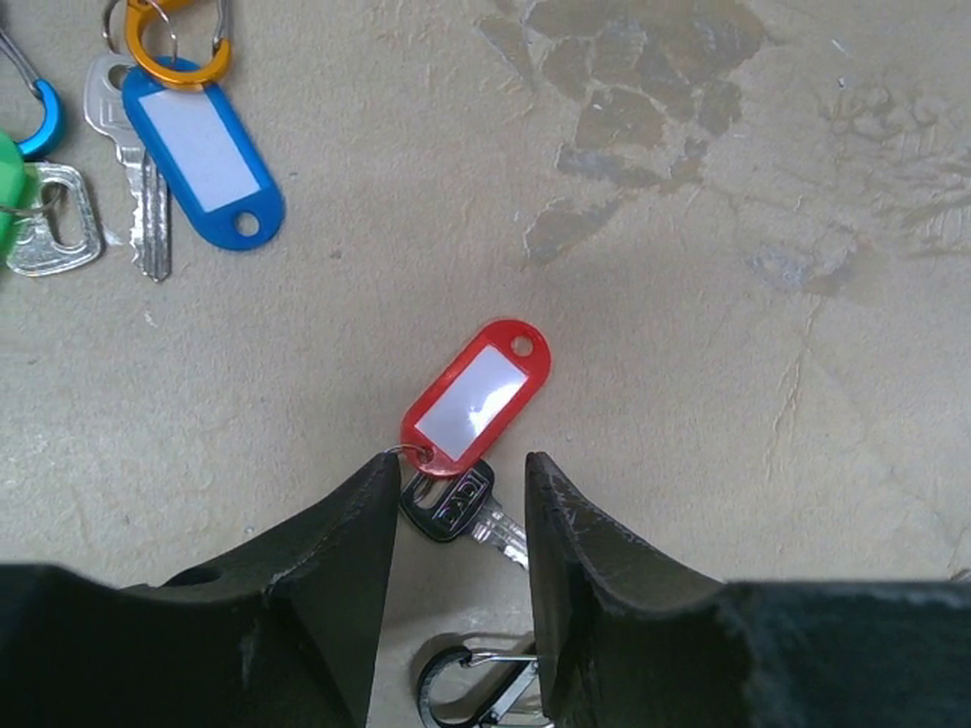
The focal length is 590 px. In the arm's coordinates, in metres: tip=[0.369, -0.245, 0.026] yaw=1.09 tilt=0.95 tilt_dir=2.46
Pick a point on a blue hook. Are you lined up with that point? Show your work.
Blue hook: at (38, 144)
Going straight down, the gripper lands at: (456, 466)
Offset right in the image: about -0.096 m
Offset up in the image: about 0.072 m
Image right, in the arm's axes = (cos(yaw), sin(yaw)) = (cos(1.09), sin(1.09)) = (0.462, 0.887)
Image up, in the arm's axes = (-sin(yaw), cos(yaw)) = (-0.887, 0.462)
Move = offset right * image right + offset up * image up = -0.096 * (0.462, 0.887) + 0.072 * (-0.887, 0.462) = (-0.108, -0.052) m
Target = tip + move = (0.369, -0.245) + (-0.108, -0.052) = (0.261, -0.297) m
Distance to move = sqrt((-0.108)^2 + (-0.052)^2) = 0.120 m
Lined up (within 0.02 m)? 0.120 >= 0.02, so no
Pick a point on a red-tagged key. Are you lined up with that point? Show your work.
Red-tagged key: at (466, 408)
Going straight down, the gripper lands at: (456, 466)
Offset right in the image: about 0.002 m
Offset up in the image: about 0.015 m
Image right, in the arm's axes = (cos(yaw), sin(yaw)) = (cos(1.09), sin(1.09)) = (0.462, 0.887)
Image up, in the arm's axes = (-sin(yaw), cos(yaw)) = (-0.887, 0.462)
Move = offset right * image right + offset up * image up = 0.002 * (0.462, 0.887) + 0.015 * (-0.887, 0.462) = (-0.012, 0.009) m
Target = tip + move = (0.369, -0.245) + (-0.012, 0.009) = (0.357, -0.236) m
Distance to move = sqrt((-0.012)^2 + 0.009^2) = 0.015 m
Lined up (within 0.02 m)? 0.015 < 0.02, so yes
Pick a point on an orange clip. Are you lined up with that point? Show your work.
Orange clip: at (207, 75)
Going straight down, the gripper lands at: (456, 466)
Offset right in the image: about -0.062 m
Offset up in the image: about 0.093 m
Image right, in the arm's axes = (cos(yaw), sin(yaw)) = (cos(1.09), sin(1.09)) = (0.462, 0.887)
Image up, in the arm's axes = (-sin(yaw), cos(yaw)) = (-0.887, 0.462)
Move = offset right * image right + offset up * image up = -0.062 * (0.462, 0.887) + 0.093 * (-0.887, 0.462) = (-0.111, -0.012) m
Target = tip + move = (0.369, -0.245) + (-0.111, -0.012) = (0.258, -0.257) m
Distance to move = sqrt((-0.111)^2 + (-0.012)^2) = 0.112 m
Lined up (within 0.02 m)? 0.112 >= 0.02, so no
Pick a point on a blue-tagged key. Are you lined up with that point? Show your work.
Blue-tagged key: at (201, 144)
Going straight down, the gripper lands at: (456, 466)
Offset right in the image: about -0.064 m
Offset up in the image: about 0.077 m
Image right, in the arm's axes = (cos(yaw), sin(yaw)) = (cos(1.09), sin(1.09)) = (0.462, 0.887)
Image up, in the arm's axes = (-sin(yaw), cos(yaw)) = (-0.887, 0.462)
Move = offset right * image right + offset up * image up = -0.064 * (0.462, 0.887) + 0.077 * (-0.887, 0.462) = (-0.098, -0.021) m
Target = tip + move = (0.369, -0.245) + (-0.098, -0.021) = (0.271, -0.266) m
Distance to move = sqrt((-0.098)^2 + (-0.021)^2) = 0.100 m
Lined up (within 0.02 m)? 0.100 >= 0.02, so no
